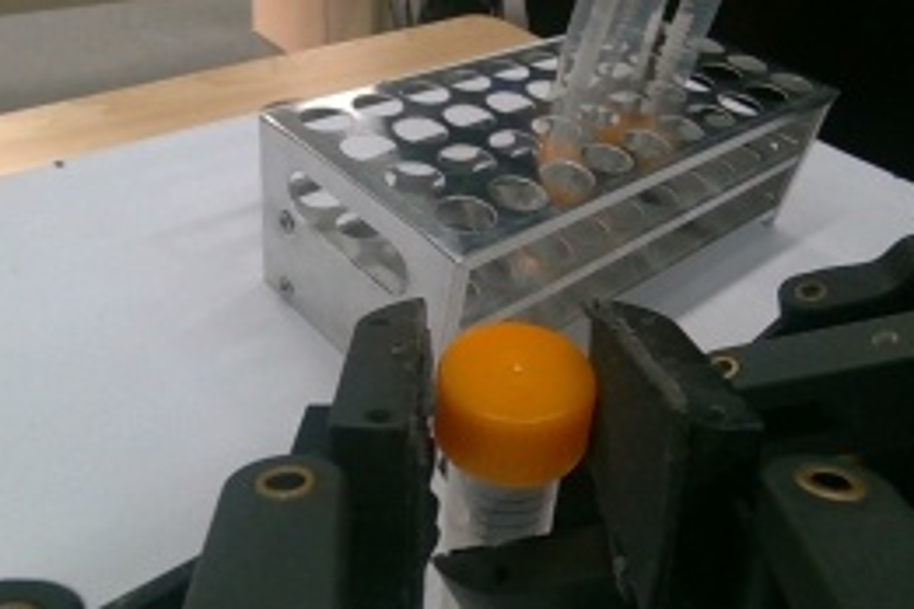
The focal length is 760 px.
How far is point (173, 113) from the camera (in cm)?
44.9
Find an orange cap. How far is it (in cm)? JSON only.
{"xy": [516, 379], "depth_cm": 9.0}
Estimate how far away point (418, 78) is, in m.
0.30
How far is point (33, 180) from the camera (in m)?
0.34
